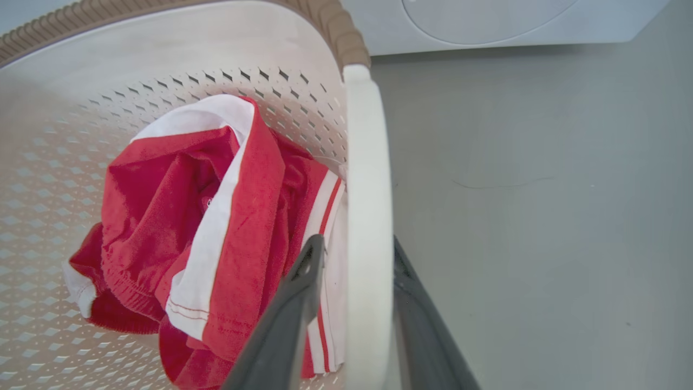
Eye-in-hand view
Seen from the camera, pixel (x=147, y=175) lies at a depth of 17 cm.
